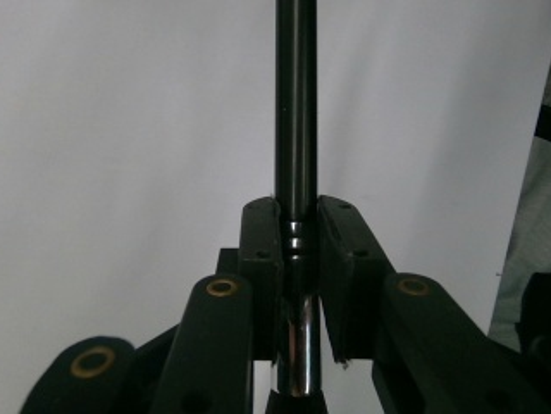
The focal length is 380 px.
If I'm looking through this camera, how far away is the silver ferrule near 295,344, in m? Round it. 0.09
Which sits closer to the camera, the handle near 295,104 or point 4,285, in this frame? handle near 295,104
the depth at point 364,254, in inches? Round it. 3
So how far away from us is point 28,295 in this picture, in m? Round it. 0.18
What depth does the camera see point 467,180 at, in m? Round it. 0.20
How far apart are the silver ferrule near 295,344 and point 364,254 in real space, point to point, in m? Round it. 0.03
